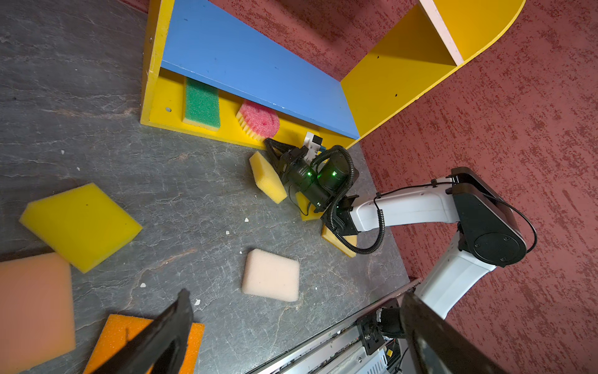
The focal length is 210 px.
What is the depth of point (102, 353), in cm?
23.6
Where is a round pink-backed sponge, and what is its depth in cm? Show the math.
Position in the image: (258, 118)
Edge pixels: (238, 110), (277, 131)
Size in pixels = √((277 - 238)² + (131 - 110)²) = 44 px
True size ≈ 10.2 cm
Distance = focal length × true size / size in pixels = 210 × 10.2 / 44 = 48.7 cm
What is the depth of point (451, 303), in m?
0.37
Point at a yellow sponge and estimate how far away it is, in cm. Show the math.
Position in the image: (268, 182)
Edge pixels: (252, 155), (280, 202)
Size in pixels = √((280 - 252)² + (202 - 155)²) = 55 px
True size ≈ 11.3 cm
Distance = focal length × true size / size in pixels = 210 × 11.3 / 55 = 43.1 cm
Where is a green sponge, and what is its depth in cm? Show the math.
Position in the image: (202, 107)
Edge pixels: (184, 103), (219, 105)
Size in pixels = √((219 - 184)² + (105 - 103)²) = 35 px
True size ≈ 6.9 cm
Distance = focal length × true size / size in pixels = 210 × 6.9 / 35 = 41.4 cm
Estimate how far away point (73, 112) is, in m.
0.33
